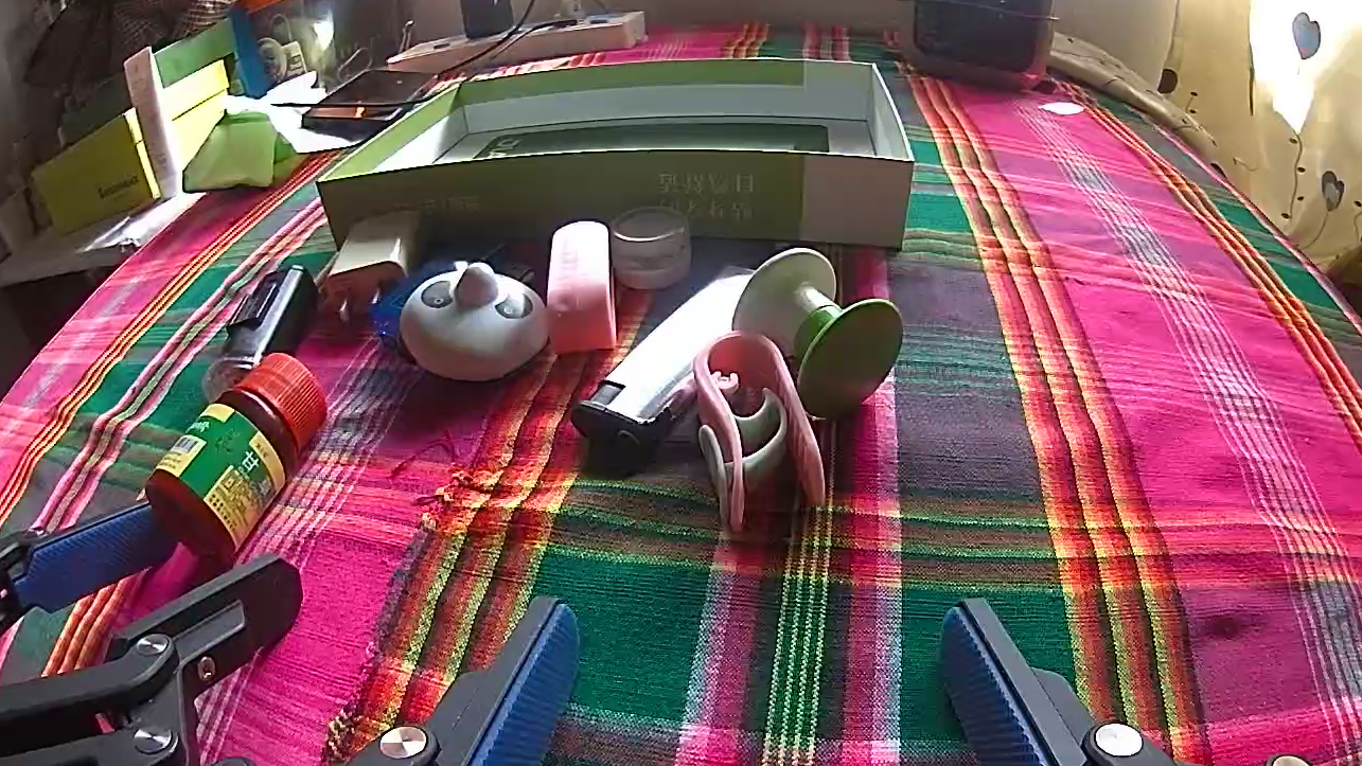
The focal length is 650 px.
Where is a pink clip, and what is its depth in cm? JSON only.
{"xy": [743, 444], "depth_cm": 14.3}
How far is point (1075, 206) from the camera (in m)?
0.26
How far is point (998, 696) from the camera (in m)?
0.09
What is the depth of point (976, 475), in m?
0.15
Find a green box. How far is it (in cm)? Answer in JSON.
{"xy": [596, 132], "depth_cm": 31.4}
